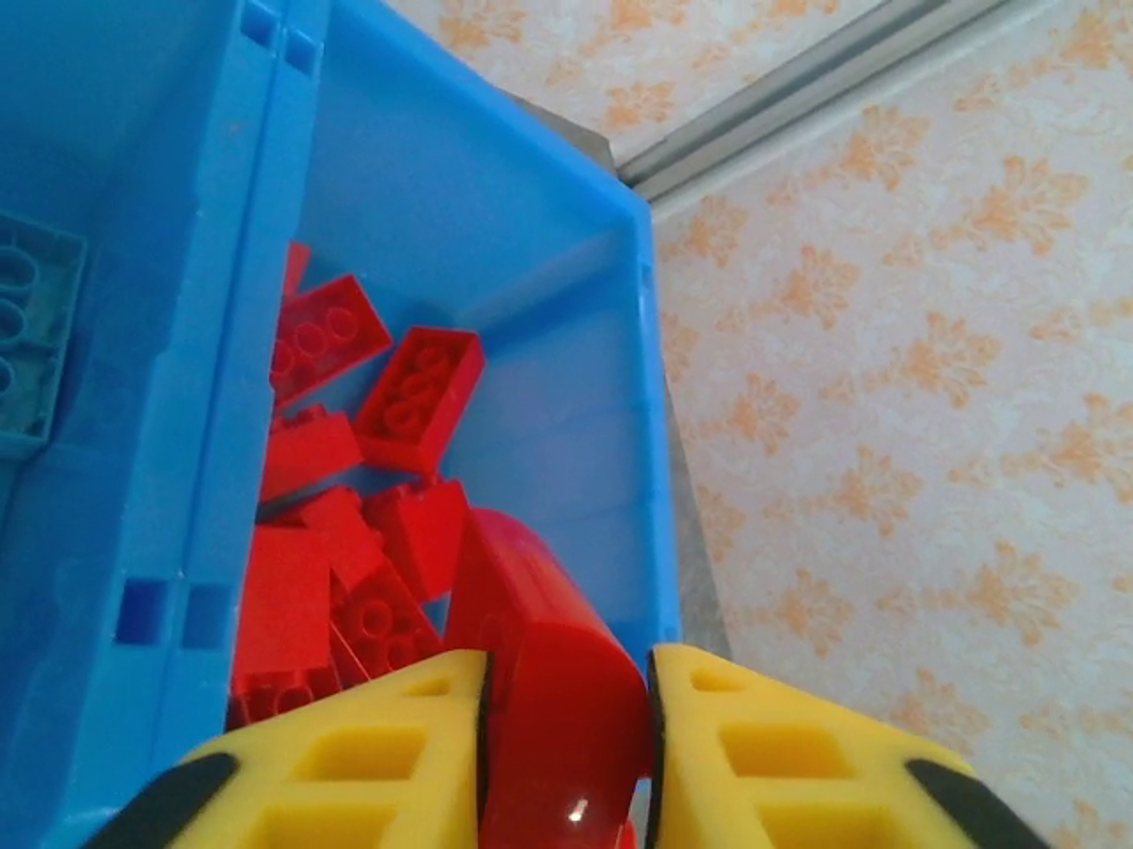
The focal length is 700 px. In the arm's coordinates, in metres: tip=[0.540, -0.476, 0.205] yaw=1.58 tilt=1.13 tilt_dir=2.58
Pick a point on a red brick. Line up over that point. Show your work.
Red brick: at (540, 646)
Going straight down, the gripper lands at: (321, 698)
Offset right in the image ≈ -0.016 m, ignoring height (the point only appears right of the landing spot because of the viewpoint)
Offset up in the image ≈ 0.002 m
Image right, in the arm's axes = (cos(yaw), sin(yaw)) = (cos(1.58), sin(1.58)) = (-0.009, 1.000)
Image up, in the arm's axes = (-sin(yaw), cos(yaw)) = (-1.000, -0.009)
Move = offset right × image right + offset up × image up = -0.016 × (-0.009, 1.000) + 0.002 × (-1.000, -0.009) = (-0.002, -0.016) m
Target = tip + move = (0.540, -0.476) + (-0.002, -0.016) = (0.538, -0.492) m
Distance to move = √((-0.002)² + (-0.016)²) = 0.016 m
Already lined up (within 0.02 m)? 0.016 < 0.02, so yes
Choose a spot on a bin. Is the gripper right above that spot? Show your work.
Bin: at (496, 107)
Going straight down, the gripper lands at: (321, 698)
Offset right in the image ≈ 0.035 m
Offset up in the image ≈ 0.182 m
Image right, in the arm's axes = (cos(yaw), sin(yaw)) = (cos(1.58), sin(1.58)) = (-0.009, 1.000)
Image up, in the arm's axes = (-sin(yaw), cos(yaw)) = (-1.000, -0.009)
Move = offset right × image right + offset up × image up = 0.035 × (-0.009, 1.000) + 0.182 × (-1.000, -0.009) = (-0.182, 0.033) m
Target = tip + move = (0.540, -0.476) + (-0.182, 0.033) = (0.358, -0.443) m
Distance to move = √((-0.182)² + 0.033²) = 0.185 m
Lined up (within 0.02 m)? 0.185 ≥ 0.02, so no
